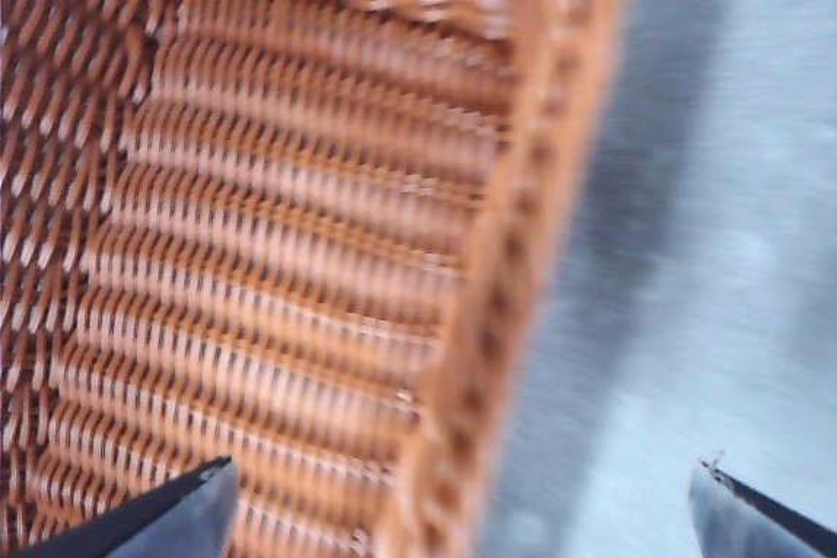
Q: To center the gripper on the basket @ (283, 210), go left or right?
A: Left
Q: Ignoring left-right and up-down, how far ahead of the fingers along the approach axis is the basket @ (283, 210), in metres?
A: 0.096 m
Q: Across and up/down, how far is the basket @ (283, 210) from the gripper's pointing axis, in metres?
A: Left: 0.062 m and up: 0.037 m
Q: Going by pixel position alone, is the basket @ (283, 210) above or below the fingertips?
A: Above
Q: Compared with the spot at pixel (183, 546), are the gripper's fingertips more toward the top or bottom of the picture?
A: Top
